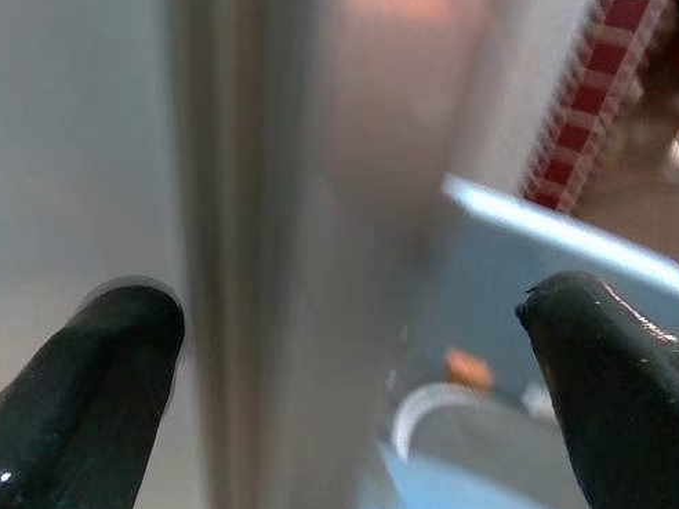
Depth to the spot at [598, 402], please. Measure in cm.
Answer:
The spot at [598, 402] sits about 8.0 centimetres away.
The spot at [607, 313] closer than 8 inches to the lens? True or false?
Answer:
true
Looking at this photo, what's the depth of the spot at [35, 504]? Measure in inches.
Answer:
I'd say 2.1 inches.
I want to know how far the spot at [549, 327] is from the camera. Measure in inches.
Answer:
Around 3.8 inches.
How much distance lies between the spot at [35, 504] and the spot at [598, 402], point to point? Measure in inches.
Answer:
About 2.9 inches, straight-line.
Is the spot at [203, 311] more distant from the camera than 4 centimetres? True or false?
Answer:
true
